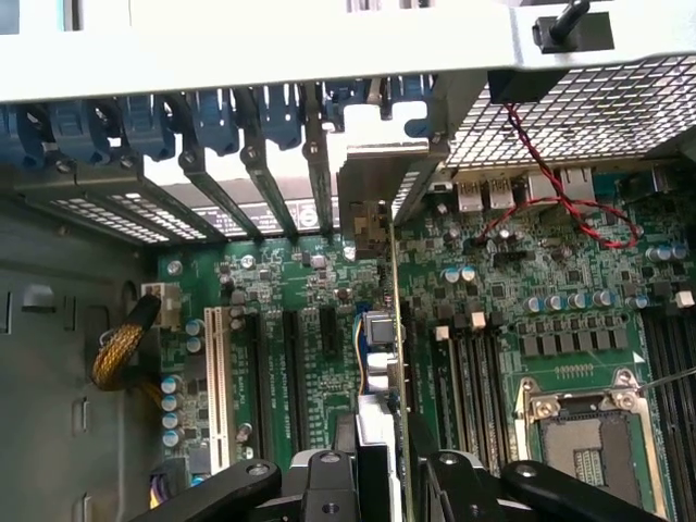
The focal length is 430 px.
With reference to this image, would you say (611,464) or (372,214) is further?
(611,464)

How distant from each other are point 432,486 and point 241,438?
0.16 metres

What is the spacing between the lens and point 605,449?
0.23 m

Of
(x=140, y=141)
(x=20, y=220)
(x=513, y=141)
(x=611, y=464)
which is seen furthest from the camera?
(x=611, y=464)

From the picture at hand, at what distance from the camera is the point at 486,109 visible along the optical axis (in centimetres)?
15.5

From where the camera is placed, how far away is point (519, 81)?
112 millimetres

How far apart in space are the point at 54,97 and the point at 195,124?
0.04 meters

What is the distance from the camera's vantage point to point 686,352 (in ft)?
0.78

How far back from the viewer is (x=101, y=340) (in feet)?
0.62

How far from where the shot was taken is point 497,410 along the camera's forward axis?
23.4cm

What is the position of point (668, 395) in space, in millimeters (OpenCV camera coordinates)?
(180, 73, 237)

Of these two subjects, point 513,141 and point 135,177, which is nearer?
point 135,177

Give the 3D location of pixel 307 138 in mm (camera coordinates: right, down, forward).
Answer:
(-13, -42, 139)

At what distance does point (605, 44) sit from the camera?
0.10 m

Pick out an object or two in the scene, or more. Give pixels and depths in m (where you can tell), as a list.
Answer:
- gpu [381, 337]
- blue clips [216, 121]: 0.127 m
- motherboard [522, 283]: 0.246 m

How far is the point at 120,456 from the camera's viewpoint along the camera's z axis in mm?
201

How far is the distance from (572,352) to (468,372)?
6.1 cm

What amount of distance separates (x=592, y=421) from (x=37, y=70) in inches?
11.04
